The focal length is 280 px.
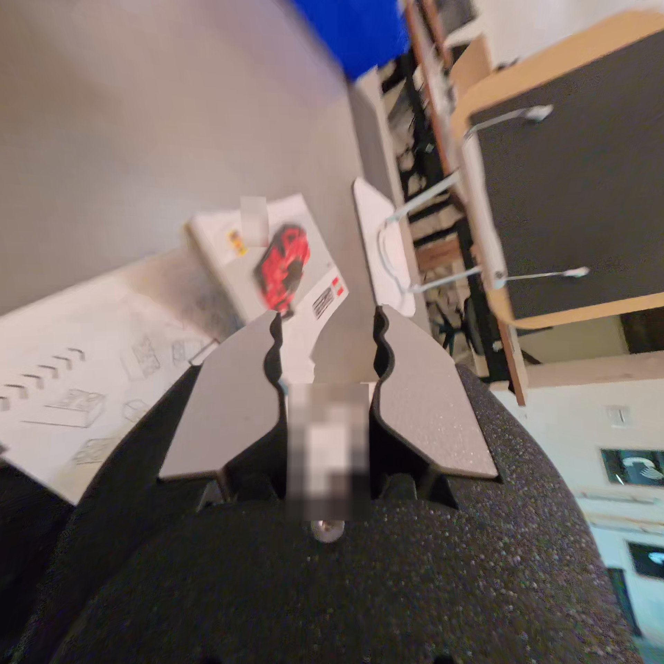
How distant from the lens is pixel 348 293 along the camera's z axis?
1.203ft

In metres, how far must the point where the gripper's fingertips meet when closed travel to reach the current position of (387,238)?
0.39

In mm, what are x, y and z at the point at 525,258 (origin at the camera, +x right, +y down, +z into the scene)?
(247, -93, 356)

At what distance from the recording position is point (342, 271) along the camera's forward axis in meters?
0.36

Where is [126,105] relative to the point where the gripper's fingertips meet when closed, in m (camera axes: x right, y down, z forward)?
(-0.132, -0.138, 0.037)

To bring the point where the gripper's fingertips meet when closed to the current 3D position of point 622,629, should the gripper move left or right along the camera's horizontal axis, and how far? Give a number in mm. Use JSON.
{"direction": "right", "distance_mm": 45}

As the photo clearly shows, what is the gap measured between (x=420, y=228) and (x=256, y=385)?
3.38 meters

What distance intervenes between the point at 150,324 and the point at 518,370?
1770 mm

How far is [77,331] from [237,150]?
7.95 inches

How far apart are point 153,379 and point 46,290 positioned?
0.209 feet

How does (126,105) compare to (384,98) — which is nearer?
(126,105)

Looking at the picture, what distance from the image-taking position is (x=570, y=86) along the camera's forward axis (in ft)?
1.11

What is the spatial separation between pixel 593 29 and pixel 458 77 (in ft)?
5.86

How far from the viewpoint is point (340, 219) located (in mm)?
382

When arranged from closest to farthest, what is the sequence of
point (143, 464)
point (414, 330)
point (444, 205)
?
1. point (143, 464)
2. point (414, 330)
3. point (444, 205)

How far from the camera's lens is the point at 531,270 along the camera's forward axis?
0.35m

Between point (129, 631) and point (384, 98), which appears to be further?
point (384, 98)

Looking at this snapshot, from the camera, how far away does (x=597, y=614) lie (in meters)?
0.04

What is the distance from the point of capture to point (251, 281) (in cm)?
20.3

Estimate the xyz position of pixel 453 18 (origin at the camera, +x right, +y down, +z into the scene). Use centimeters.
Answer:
(98.1, -252.6, 224.7)

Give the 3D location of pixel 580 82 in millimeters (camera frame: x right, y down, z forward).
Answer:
(299, -300, 335)

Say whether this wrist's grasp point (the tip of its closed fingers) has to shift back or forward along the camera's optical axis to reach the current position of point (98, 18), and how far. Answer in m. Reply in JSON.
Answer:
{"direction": "forward", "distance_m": 0.033}

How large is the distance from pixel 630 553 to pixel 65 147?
570.8 cm

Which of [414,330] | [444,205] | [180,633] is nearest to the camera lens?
[180,633]

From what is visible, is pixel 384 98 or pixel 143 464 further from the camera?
pixel 384 98

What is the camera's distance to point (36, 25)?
0.494 feet

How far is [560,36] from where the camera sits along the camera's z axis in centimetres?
347.0
